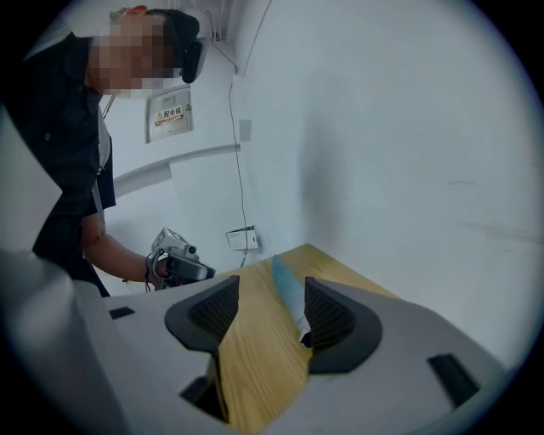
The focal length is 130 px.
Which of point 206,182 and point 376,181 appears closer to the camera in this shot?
point 376,181

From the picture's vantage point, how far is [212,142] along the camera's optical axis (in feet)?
3.211

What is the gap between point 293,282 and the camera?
0.336 m

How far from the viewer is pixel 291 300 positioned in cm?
29.0

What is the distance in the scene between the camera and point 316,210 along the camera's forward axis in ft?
1.702

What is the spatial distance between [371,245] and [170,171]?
154.1cm

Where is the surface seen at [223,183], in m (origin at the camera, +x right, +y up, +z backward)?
(-0.458, 0.301, -1.129)

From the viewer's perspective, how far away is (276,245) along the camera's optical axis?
1.020m

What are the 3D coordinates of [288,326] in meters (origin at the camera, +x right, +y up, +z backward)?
(0.039, -0.270, -0.256)

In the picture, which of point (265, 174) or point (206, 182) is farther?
point (206, 182)

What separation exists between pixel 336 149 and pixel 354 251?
1.086 feet

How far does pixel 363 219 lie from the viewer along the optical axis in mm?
326

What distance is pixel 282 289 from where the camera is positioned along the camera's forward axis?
0.337m

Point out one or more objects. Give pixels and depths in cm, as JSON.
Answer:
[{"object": "umbrella", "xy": [285, 287], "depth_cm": 33.6}]

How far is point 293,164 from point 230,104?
3.353 feet

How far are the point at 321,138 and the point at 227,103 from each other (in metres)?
1.145

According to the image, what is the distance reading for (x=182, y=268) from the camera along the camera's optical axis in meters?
0.187

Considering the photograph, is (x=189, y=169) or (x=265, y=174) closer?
(x=265, y=174)
